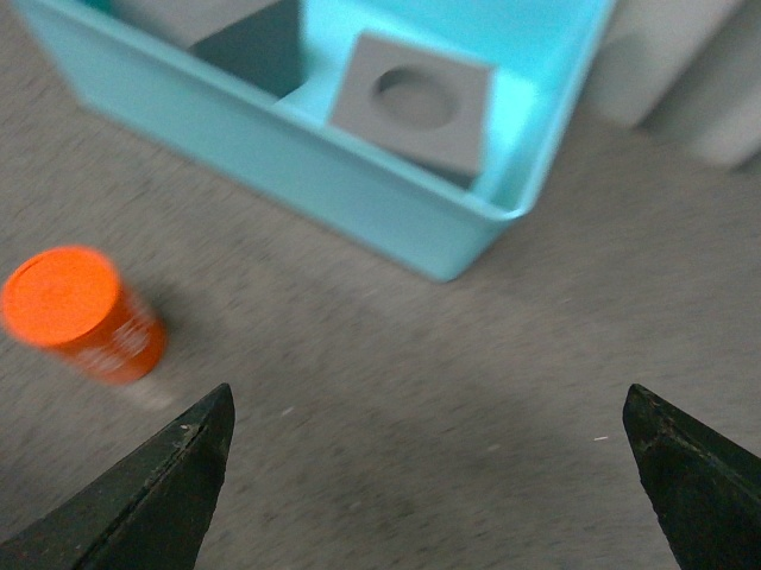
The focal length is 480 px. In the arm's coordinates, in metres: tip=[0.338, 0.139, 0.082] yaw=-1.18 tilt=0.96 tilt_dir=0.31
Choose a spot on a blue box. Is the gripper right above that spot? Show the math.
Blue box: pixel (402, 201)
Going straight down, the gripper lands at: (356, 464)
Offset right in the picture ≈ 0.013 m
Offset up in the picture ≈ 0.118 m
Picture right, in the arm's axes = (cos(yaw), sin(yaw)) = (cos(-1.18), sin(-1.18)) = (0.381, -0.925)
Picture up, in the arm's axes = (-sin(yaw), cos(yaw)) = (0.925, 0.381)
Move = offset right × picture right + offset up × picture up = 0.013 × (0.381, -0.925) + 0.118 × (0.925, 0.381) = (0.114, 0.033) m
New position = tip + move = (0.338, 0.139) + (0.114, 0.033) = (0.452, 0.172) m
Length of the move = √(0.114² + 0.033²) = 0.119 m
Lined up (within 0.02 m)? 0.119 ≥ 0.02, so no
